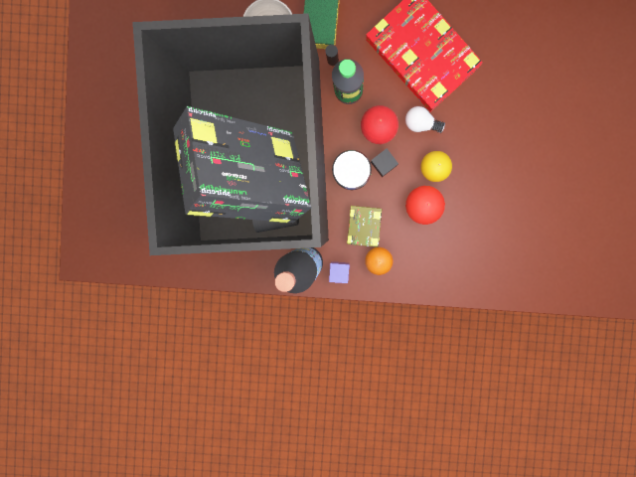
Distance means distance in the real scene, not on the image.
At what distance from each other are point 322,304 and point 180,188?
3.299 ft

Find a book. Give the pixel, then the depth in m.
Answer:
(423,51), 0.929 m

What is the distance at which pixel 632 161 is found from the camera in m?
0.929

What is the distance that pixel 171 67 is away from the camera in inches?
35.65

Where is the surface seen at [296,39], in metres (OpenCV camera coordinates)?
(-0.039, -0.372, 0.834)

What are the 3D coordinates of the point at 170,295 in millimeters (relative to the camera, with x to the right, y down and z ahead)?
(-595, 232, 1858)

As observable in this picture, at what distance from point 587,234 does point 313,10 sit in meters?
0.775

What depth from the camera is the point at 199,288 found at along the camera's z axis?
40.46 inches

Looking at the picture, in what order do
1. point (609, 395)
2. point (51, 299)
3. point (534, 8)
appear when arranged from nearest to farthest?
point (534, 8) < point (609, 395) < point (51, 299)

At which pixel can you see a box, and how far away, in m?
(238, 168), 0.717 m

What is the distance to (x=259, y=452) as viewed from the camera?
186.0 cm

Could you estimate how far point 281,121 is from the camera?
990 mm

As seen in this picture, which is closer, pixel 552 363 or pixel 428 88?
pixel 428 88

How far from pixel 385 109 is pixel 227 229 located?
0.433m

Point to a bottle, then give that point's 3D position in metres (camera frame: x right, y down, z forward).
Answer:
[348, 80], at (0.059, -0.304, 0.854)

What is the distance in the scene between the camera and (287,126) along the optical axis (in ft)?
3.245

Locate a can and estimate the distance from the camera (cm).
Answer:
(352, 170), 95.0 cm

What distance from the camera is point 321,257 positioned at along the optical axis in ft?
3.216

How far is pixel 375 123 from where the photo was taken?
0.903 m

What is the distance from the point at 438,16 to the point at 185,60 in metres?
0.537

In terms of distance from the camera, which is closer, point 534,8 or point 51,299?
point 534,8
